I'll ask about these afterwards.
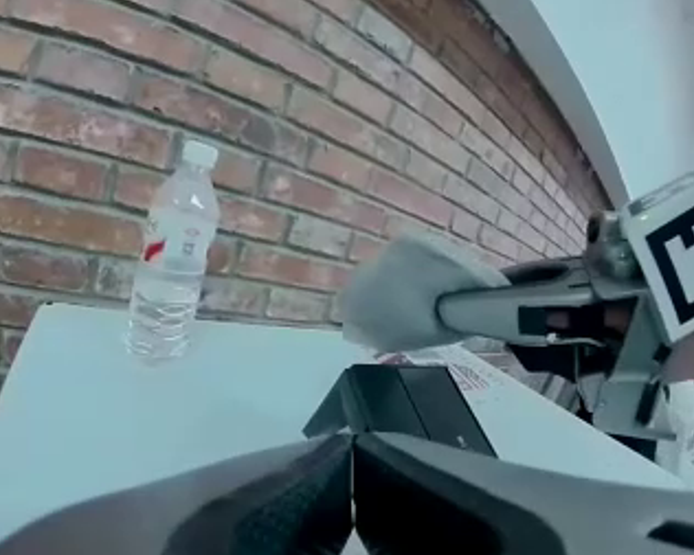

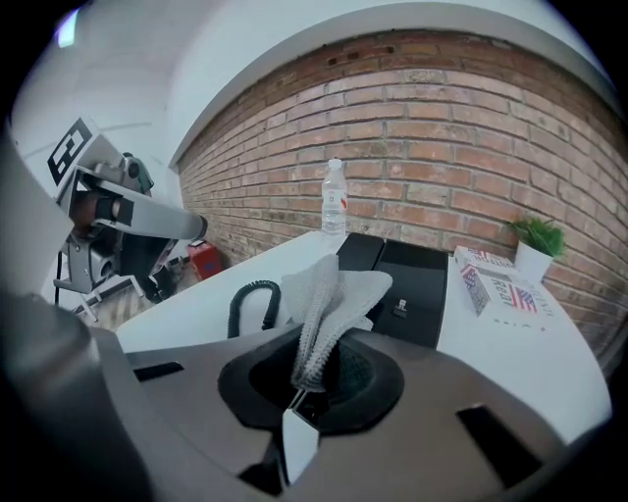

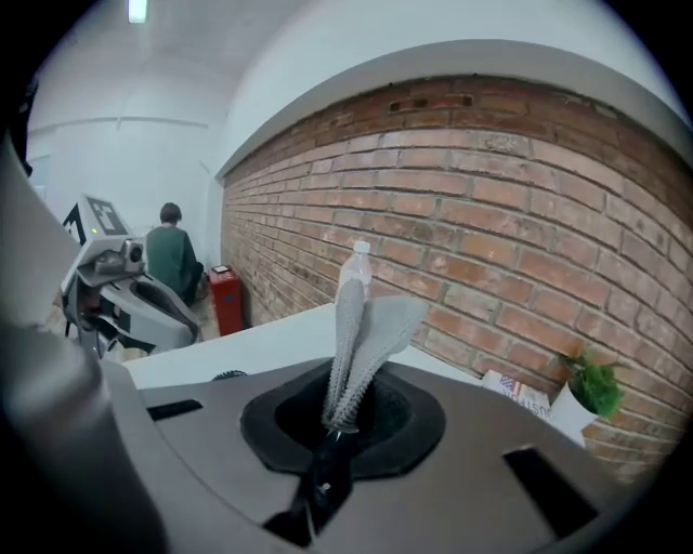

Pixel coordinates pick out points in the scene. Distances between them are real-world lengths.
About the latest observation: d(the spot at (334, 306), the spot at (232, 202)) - 163.3 centimetres
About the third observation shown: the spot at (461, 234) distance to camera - 29.7 centimetres
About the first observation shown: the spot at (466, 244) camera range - 76.3 centimetres
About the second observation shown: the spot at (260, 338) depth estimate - 7.9 centimetres
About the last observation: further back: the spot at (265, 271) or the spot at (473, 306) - the spot at (265, 271)
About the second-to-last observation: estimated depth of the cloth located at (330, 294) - 10.5 centimetres
